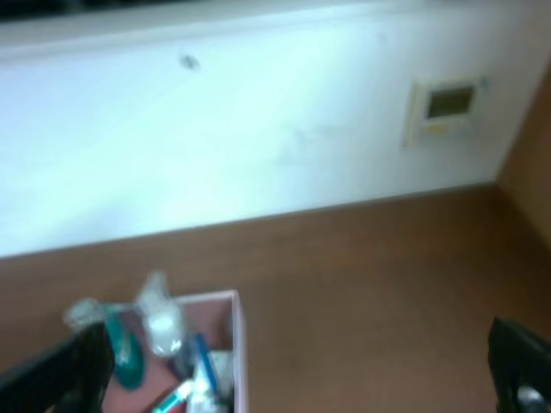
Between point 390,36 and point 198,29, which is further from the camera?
point 390,36

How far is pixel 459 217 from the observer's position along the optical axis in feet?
2.366

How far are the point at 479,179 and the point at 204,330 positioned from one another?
2.061 feet

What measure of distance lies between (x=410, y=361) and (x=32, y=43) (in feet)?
2.215

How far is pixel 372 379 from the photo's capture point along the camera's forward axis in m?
0.526

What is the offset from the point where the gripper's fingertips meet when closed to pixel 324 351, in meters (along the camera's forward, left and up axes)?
(0.465, -0.071, -0.185)

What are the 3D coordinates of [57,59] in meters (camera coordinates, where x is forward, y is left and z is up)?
(0.502, 0.288, 0.196)

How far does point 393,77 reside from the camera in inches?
22.77

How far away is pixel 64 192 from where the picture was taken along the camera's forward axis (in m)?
0.660

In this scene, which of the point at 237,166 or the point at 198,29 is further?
the point at 237,166

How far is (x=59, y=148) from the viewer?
23.53 inches

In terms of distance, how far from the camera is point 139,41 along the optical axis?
50.0cm

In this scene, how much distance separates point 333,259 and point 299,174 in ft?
0.558

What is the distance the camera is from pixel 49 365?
2.92 inches

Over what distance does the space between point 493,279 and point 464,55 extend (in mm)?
373

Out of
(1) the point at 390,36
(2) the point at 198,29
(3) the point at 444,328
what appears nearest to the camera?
(2) the point at 198,29

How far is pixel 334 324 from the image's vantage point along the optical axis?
1.933ft

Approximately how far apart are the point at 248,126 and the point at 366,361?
408mm

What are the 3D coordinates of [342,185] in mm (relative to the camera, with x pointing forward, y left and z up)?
(736, -134, 42)

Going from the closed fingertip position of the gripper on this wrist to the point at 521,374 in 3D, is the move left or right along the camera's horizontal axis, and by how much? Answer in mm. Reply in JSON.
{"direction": "right", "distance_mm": 50}

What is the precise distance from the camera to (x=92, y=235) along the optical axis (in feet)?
2.442

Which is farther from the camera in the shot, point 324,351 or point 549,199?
point 549,199

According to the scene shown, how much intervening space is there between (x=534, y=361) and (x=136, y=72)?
0.563 m

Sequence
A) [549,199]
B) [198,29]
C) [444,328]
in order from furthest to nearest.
[549,199], [444,328], [198,29]

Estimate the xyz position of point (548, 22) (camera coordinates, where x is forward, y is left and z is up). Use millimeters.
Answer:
(542, -414, 280)

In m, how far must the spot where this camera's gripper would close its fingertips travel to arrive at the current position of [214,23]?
0.493

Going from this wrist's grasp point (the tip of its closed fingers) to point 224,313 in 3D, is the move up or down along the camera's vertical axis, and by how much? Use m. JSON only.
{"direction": "down", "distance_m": 0.130}
